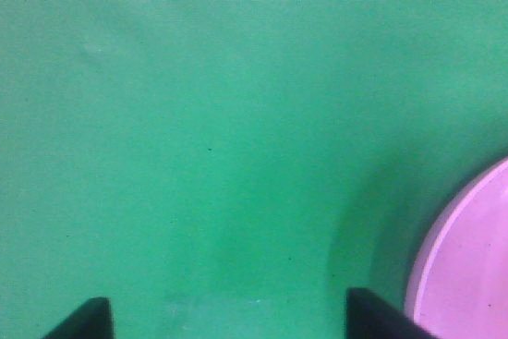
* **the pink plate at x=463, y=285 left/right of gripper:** right
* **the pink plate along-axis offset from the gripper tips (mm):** 114
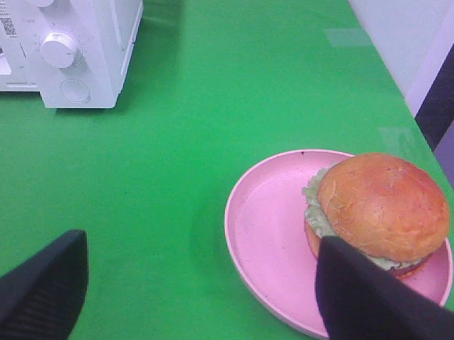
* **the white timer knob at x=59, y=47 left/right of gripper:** left
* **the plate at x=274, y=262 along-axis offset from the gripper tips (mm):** 221
